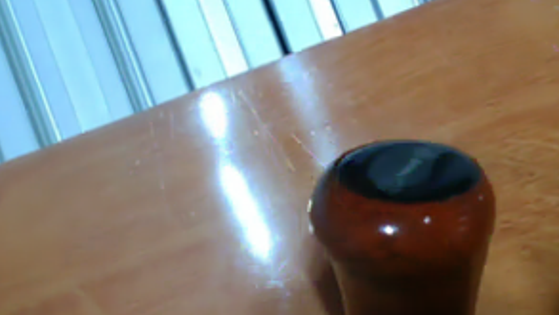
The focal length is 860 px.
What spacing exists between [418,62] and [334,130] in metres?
0.049

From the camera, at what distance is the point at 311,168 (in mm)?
385

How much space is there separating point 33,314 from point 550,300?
227 millimetres

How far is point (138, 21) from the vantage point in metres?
0.396

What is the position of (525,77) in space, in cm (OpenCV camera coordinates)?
(11.1, -3.6, 39.0)

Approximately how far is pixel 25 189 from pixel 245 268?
103mm

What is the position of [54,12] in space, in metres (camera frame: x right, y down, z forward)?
(-0.102, -0.066, 0.396)

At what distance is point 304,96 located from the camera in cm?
38.9

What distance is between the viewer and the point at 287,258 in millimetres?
379

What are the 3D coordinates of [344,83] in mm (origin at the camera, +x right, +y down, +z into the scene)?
(29, -34, 389)

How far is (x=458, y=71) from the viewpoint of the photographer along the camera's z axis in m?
0.390

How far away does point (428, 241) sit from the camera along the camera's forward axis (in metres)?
0.176

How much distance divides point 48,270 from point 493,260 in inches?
7.71

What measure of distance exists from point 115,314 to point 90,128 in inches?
3.29

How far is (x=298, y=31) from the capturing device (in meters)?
0.395

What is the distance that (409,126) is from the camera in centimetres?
38.7

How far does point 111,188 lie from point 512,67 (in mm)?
188

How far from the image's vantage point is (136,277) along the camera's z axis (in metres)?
0.378
